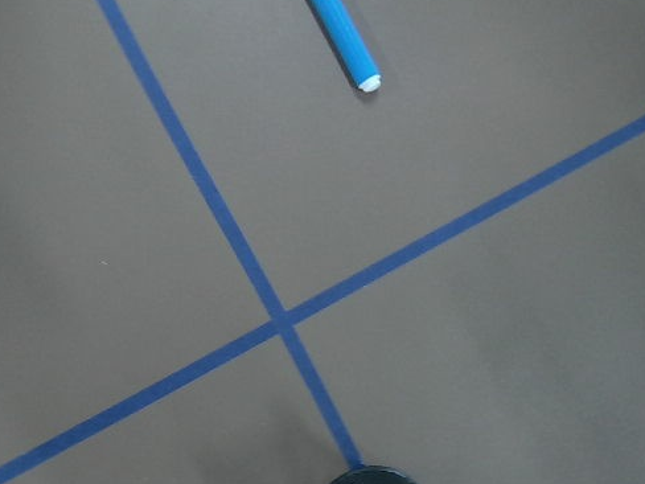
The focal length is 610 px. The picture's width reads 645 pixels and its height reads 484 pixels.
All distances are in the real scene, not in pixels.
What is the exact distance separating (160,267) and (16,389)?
4.34 inches

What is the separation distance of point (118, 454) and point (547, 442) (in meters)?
0.273

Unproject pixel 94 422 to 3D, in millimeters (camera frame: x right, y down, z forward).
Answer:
(-136, 108, 358)

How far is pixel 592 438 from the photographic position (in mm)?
405

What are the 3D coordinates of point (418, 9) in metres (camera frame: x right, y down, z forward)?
(0.059, -0.143, 0.389)

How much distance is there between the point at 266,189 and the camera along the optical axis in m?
0.374

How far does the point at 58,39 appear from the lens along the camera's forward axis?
0.357 metres

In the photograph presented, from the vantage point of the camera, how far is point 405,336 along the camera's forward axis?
387mm

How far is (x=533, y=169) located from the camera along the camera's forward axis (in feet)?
1.311

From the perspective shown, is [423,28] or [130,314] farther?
[423,28]

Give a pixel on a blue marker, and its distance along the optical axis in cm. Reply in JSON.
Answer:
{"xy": [332, 23], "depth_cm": 37.5}

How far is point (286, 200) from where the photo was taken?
0.376 m

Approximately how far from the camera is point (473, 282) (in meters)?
0.394

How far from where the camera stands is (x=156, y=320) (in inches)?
14.32

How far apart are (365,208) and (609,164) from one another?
0.164m

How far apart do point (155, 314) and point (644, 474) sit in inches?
13.30

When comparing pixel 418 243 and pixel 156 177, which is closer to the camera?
pixel 156 177
